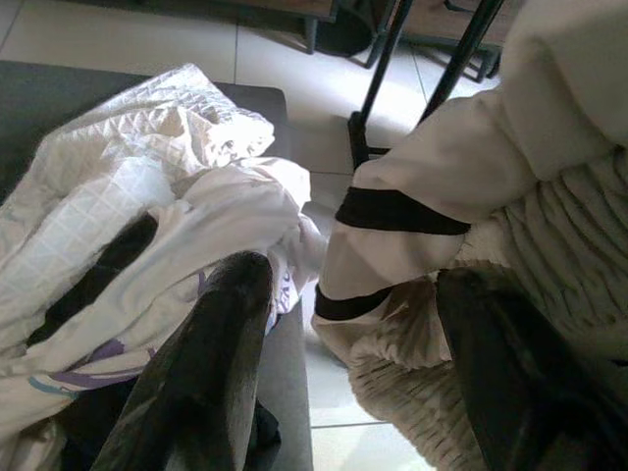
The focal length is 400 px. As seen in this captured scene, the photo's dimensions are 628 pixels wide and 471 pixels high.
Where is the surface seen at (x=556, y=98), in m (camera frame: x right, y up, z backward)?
(0.041, 0.023, -0.068)

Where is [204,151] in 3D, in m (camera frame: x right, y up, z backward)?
(-0.113, 0.082, -0.397)

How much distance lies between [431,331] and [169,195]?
0.290 m

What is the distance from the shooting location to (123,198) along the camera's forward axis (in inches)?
12.31

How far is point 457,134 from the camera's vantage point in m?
0.085

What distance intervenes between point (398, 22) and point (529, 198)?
85.0cm

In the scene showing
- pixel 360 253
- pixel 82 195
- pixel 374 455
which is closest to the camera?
pixel 360 253

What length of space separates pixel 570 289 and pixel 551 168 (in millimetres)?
27

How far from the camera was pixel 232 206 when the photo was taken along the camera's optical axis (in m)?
0.311

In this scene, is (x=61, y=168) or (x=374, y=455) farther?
(x=374, y=455)

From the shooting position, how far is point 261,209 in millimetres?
330

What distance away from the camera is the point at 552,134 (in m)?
0.072

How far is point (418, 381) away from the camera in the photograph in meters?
0.125

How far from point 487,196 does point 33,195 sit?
38.6 cm

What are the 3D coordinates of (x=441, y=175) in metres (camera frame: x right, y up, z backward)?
(0.028, 0.013, -0.089)

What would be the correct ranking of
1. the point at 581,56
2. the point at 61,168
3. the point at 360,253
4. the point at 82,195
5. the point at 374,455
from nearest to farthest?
the point at 581,56 < the point at 360,253 < the point at 82,195 < the point at 61,168 < the point at 374,455

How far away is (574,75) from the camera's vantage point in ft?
0.209

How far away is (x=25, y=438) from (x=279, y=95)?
0.517m

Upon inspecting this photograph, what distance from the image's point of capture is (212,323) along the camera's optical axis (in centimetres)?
6.9

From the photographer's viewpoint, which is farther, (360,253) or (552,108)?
(360,253)

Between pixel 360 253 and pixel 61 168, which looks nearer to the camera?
pixel 360 253

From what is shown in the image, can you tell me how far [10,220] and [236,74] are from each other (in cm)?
84.9

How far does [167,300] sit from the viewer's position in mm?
268
